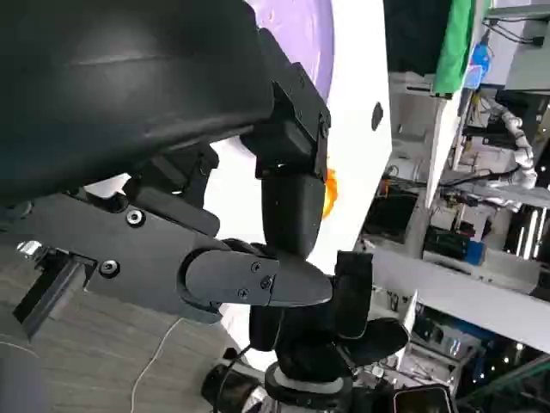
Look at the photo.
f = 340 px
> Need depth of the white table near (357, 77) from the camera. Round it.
About 0.55m.
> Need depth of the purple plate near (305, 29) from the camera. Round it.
About 0.36m.
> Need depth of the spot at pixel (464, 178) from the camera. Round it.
About 2.43m.
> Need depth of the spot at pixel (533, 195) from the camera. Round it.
About 2.12m.
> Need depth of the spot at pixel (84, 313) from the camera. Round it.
About 1.00m.
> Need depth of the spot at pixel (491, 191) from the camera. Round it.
About 2.29m.
